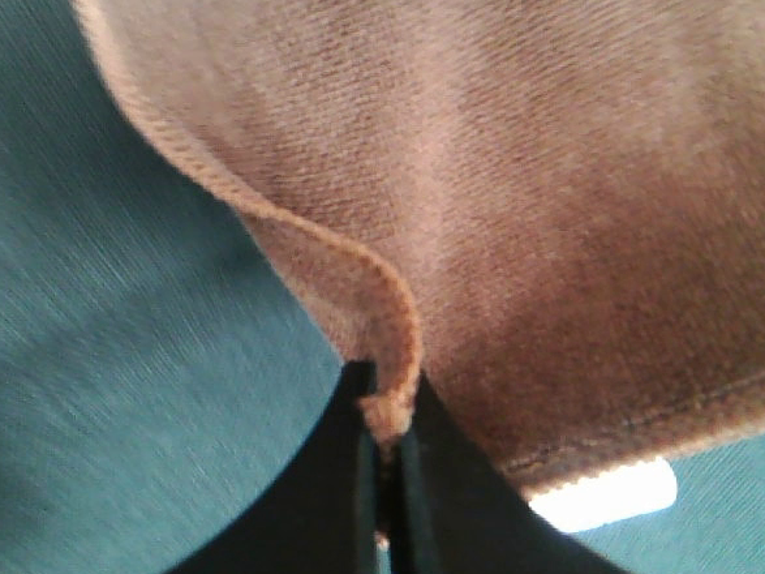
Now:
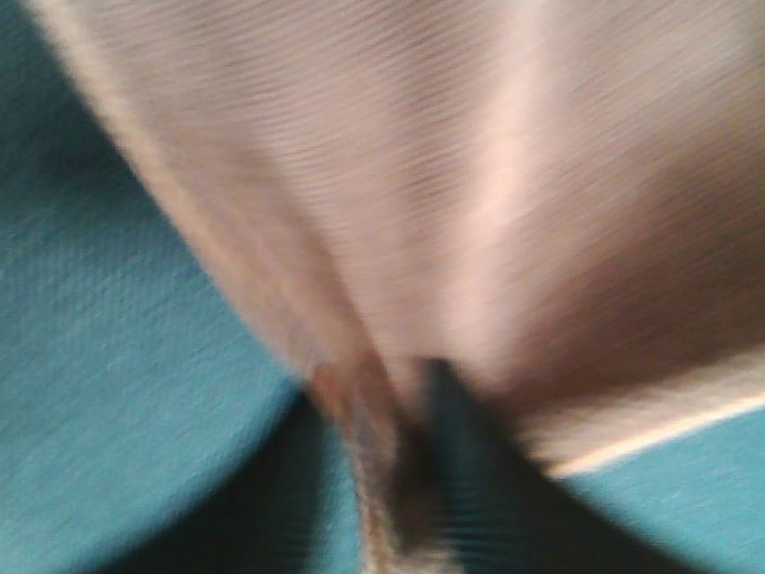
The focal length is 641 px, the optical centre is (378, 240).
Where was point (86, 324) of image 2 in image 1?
[183, 439]
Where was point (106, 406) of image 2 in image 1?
[186, 508]
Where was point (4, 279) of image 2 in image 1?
[127, 403]
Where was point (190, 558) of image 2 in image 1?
on the gripper
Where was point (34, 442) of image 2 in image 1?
[121, 539]
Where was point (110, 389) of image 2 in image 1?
[192, 493]
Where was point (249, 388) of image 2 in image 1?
hidden
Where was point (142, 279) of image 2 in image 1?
[234, 404]
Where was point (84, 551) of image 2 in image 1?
out of view
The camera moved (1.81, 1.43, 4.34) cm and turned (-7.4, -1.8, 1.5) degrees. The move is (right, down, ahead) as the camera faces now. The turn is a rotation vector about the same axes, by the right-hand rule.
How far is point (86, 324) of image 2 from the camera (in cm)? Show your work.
Same point in image 1: (183, 439)
Lens distortion: small
With the camera's turn undone = (183, 439) rotated by (7.4, 1.8, -1.5) degrees = (214, 354)
Shift in x = 214 - 86 = 128 px
Pixels from centre = 214 - 378 = -164 px
Depth = (focal length * move right - pixels from centre * move ahead) / shift = (641 * 1.81 - (-164) * 4.34) / 128 = (1160.21 - (-711.76)) / 128 = 1871.97 / 128 = 14.6 cm
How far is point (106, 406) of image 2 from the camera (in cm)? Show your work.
Same point in image 1: (186, 508)
Lens distortion: small
With the camera's turn undone = (186, 508) rotated by (7.4, 1.8, -1.5) degrees = (221, 418)
Shift in x = 221 - 106 = 115 px
Pixels from centre = 221 - 378 = -157 px
Depth = (focal length * move right - pixels from centre * move ahead) / shift = (641 * 1.81 - (-157) * 4.34) / 115 = (1160.21 - (-681.38)) / 115 = 1841.59 / 115 = 16.0 cm
